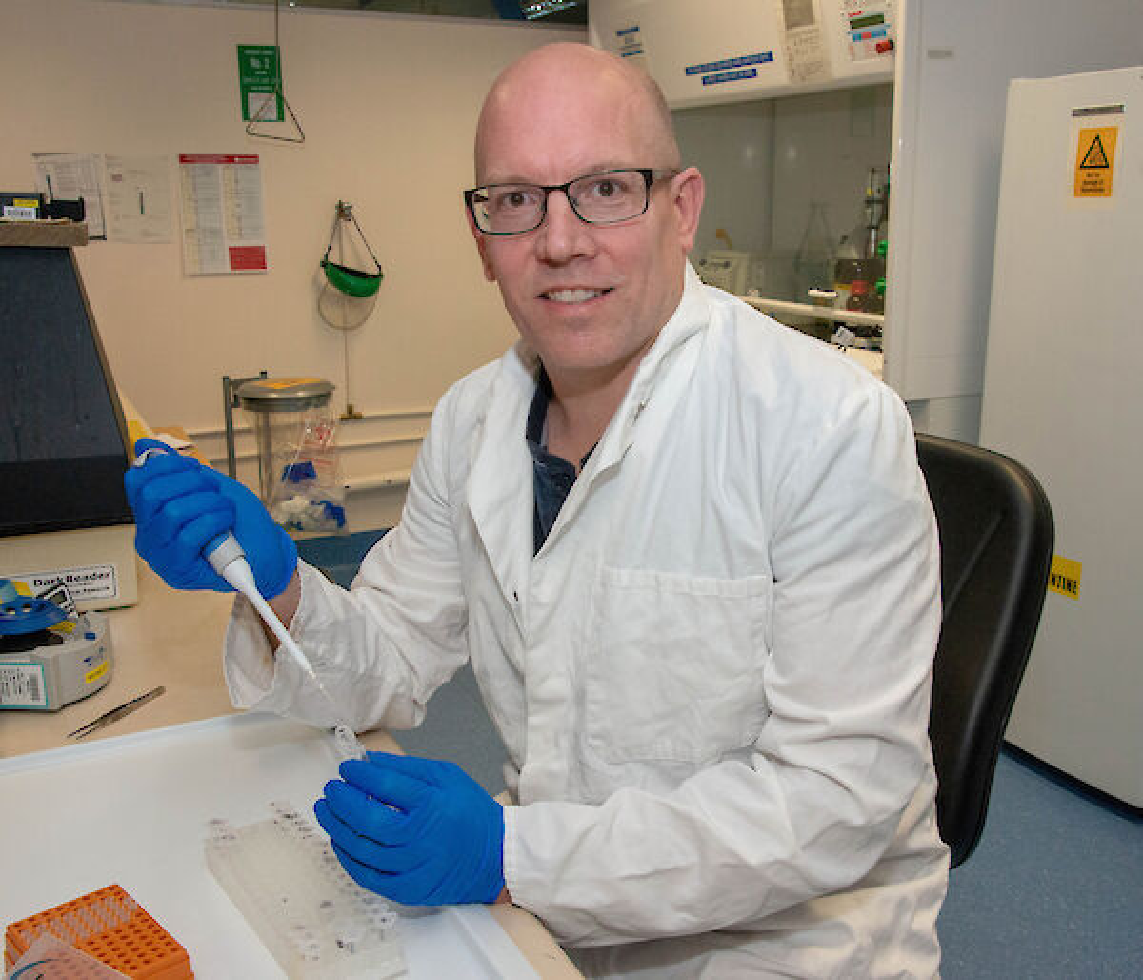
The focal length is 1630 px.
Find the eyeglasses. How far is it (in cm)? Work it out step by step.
Pixel: (580, 193)
Endpoints: (469, 210), (677, 172)
Apparent size = √((677 - 469)² + (210 - 172)²) = 211 px
Physical size ≈ 16.7 cm
Distance = focal length · physical size / apparent size = 1630 · 16.7 / 211 = 129.0 cm
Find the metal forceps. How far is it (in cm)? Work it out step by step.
Pixel: (117, 714)
Endpoints: (67, 736), (164, 689)
Apparent size = √((164 - 67)² + (736 - 689)²) = 108 px
Physical size ≈ 9.0 cm
Distance = focal length · physical size / apparent size = 1630 · 9.0 / 108 = 135.8 cm
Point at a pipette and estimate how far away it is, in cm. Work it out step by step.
Pixel: (248, 588)
Endpoints: (153, 447), (362, 755)
Apparent size = √((362 - 153)² + (755 - 447)²) = 372 px
Physical size ≈ 27.9 cm
Distance = focal length · physical size / apparent size = 1630 · 27.9 / 372 = 122.2 cm
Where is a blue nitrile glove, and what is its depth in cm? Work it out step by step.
Pixel: (416, 830)
Endpoints: (326, 788), (501, 870)
Apparent size = √((501 - 326)² + (870 - 788)²) = 193 px
Physical size ≈ 13.3 cm
Distance = focal length · physical size / apparent size = 1630 · 13.3 / 193 = 112.3 cm
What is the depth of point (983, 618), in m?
1.340
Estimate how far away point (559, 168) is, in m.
1.272
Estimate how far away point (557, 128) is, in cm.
126.8
